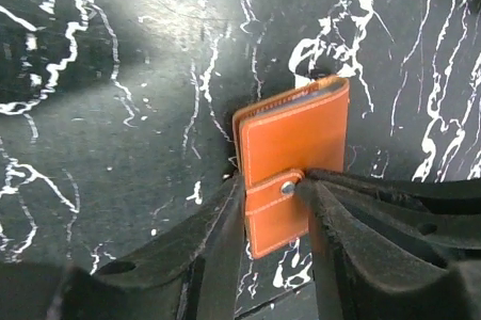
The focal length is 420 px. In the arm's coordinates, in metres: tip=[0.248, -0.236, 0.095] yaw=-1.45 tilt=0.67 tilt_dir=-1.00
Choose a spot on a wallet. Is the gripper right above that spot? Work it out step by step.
Wallet: at (291, 133)
Going straight down, the gripper lands at: (184, 97)
Gap right in the picture: about 0.050 m
Gap up in the picture: about -0.030 m
Picture right, in the arm's axes = (cos(yaw), sin(yaw)) = (cos(-1.45), sin(-1.45)) = (0.121, -0.993)
Picture up, in the arm's axes = (-sin(yaw), cos(yaw)) = (0.993, 0.121)
Move = gap right * picture right + gap up * picture up = 0.050 * (0.121, -0.993) + (-0.030) * (0.993, 0.121) = (-0.024, -0.053) m
Goal = tip + move = (0.248, -0.236) + (-0.024, -0.053) = (0.224, -0.289) m
Distance to move = sqrt((-0.024)^2 + (-0.053)^2) = 0.058 m
Lined up (within 0.02 m)? 0.058 >= 0.02, so no
